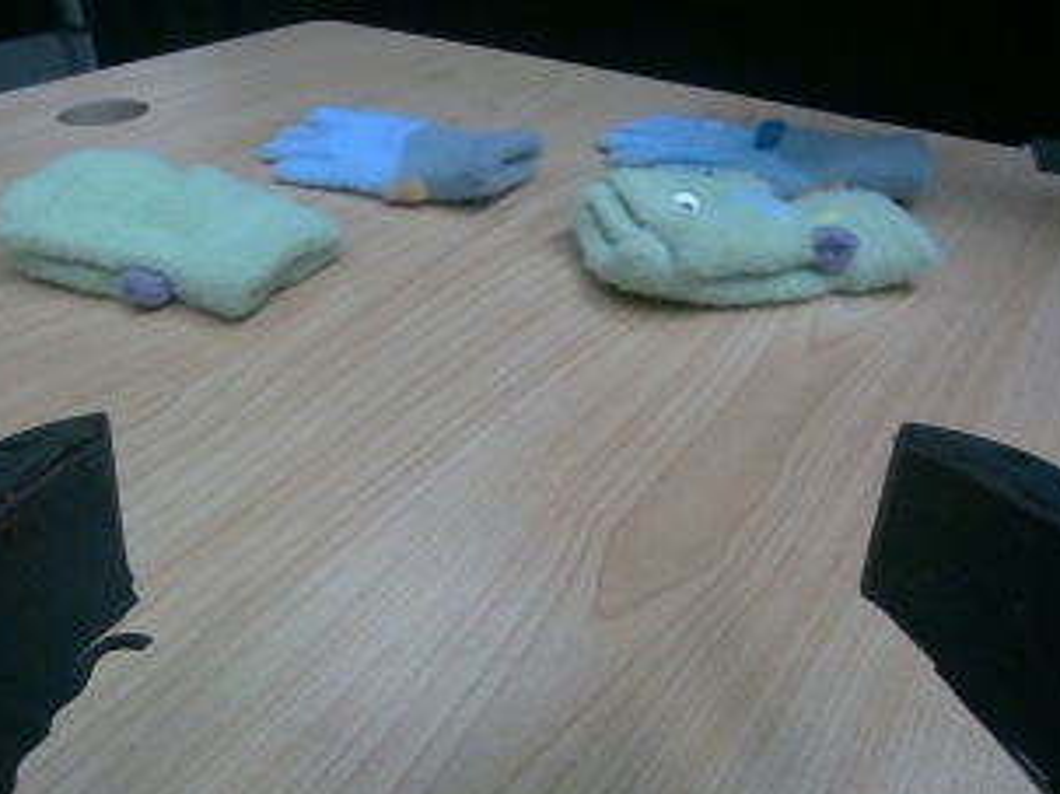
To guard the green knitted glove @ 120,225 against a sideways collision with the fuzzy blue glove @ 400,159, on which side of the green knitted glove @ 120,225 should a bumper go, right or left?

right

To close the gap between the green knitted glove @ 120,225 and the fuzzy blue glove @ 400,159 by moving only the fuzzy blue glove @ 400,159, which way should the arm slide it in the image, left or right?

left

